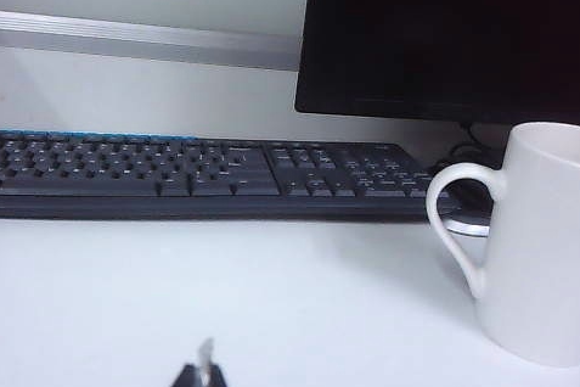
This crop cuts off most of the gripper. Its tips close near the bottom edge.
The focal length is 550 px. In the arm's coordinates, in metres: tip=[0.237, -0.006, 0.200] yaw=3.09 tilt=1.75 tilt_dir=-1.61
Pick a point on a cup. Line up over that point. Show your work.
Cup: at (564, 246)
Where the gripper would land: below the picture
Gap right in the picture ≈ 0.173 m
Gap up in the picture ≈ 0.182 m
Picture right, in the arm's axes = (cos(yaw), sin(yaw)) = (cos(3.09), sin(3.09)) = (-0.999, 0.052)
Picture up, in the arm's axes = (-sin(yaw), cos(yaw)) = (-0.052, -0.999)
Move = gap right * picture right + gap up * picture up = 0.173 * (-0.999, 0.052) + 0.182 * (-0.052, -0.999) = (-0.182, -0.173) m
New position = tip + move = (0.237, -0.006) + (-0.182, -0.173) = (0.055, -0.179) m
Length of the move = sqrt((-0.182)^2 + (-0.173)^2) = 0.251 m
Lined up already (within 0.02 m)? 0.251 >= 0.02, so no
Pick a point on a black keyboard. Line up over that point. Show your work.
Black keyboard: at (162, 173)
Where the gripper would land: below the picture
Gap right in the picture ≈ -0.060 m
Gap up in the picture ≈ 0.336 m
Picture right, in the arm's axes = (cos(yaw), sin(yaw)) = (cos(3.09), sin(3.09)) = (-0.999, 0.052)
Picture up, in the arm's axes = (-sin(yaw), cos(yaw)) = (-0.052, -0.999)
Move = gap right * picture right + gap up * picture up = -0.060 * (-0.999, 0.052) + 0.336 * (-0.052, -0.999) = (0.042, -0.339) m
New position = tip + move = (0.237, -0.006) + (0.042, -0.339) = (0.279, -0.345) m
Length of the move = sqrt(0.042^2 + (-0.339)^2) = 0.342 m
Lined up already (within 0.02 m)? 0.342 >= 0.02, so no
